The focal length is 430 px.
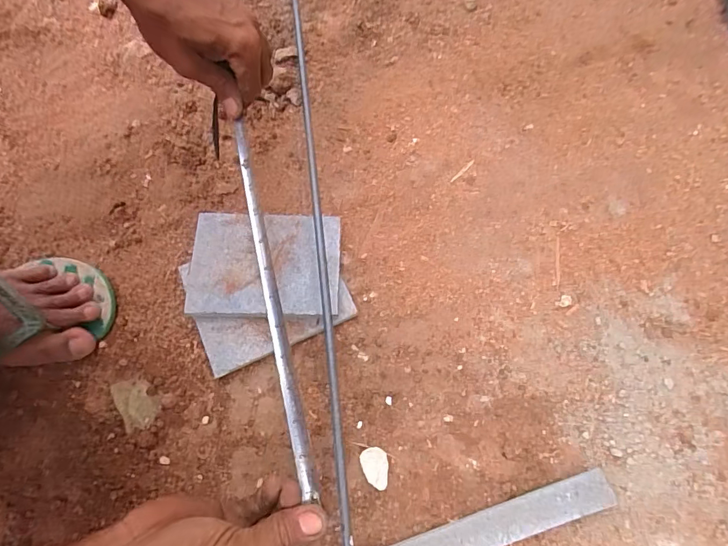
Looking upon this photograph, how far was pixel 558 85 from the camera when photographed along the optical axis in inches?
20.37

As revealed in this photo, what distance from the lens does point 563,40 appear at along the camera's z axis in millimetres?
537

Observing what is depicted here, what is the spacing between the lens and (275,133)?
1.737 feet

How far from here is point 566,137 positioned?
0.497 meters

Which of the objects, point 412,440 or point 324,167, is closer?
point 412,440

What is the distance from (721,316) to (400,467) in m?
0.367

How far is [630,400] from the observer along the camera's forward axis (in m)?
0.417

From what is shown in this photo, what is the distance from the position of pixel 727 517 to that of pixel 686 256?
0.828 ft

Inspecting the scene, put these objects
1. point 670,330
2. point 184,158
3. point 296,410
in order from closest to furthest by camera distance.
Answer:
point 296,410 → point 670,330 → point 184,158

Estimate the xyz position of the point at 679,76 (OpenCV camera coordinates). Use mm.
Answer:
(388, -242, 528)

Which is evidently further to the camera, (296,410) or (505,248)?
(505,248)

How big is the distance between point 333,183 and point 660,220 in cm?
37.1

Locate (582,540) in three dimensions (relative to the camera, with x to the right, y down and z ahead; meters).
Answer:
(0.189, 0.232, 0.371)

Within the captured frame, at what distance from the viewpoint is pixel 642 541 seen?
37.0 centimetres

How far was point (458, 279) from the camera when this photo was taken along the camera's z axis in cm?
46.1

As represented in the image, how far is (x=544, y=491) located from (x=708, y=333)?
245mm

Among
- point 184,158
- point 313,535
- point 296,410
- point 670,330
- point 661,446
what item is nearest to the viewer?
point 313,535

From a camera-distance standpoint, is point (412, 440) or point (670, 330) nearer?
point (412, 440)

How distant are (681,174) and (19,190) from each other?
76.9 cm

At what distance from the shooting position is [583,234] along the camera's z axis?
474 millimetres

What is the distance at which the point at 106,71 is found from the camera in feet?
1.792

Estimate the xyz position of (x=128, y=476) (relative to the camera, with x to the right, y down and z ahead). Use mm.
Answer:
(-222, 192, 404)

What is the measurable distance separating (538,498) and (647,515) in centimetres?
10.0
